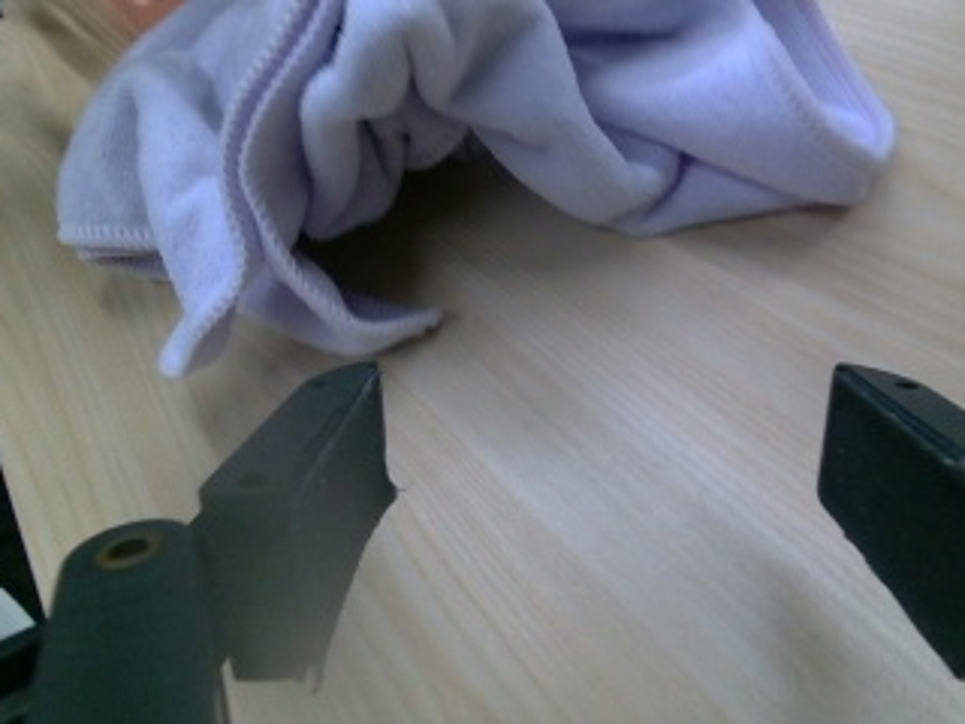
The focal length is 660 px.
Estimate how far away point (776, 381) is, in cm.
15.9
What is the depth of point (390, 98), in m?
0.168
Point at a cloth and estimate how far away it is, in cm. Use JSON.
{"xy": [677, 113], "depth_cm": 18.2}
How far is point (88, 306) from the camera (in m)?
0.239
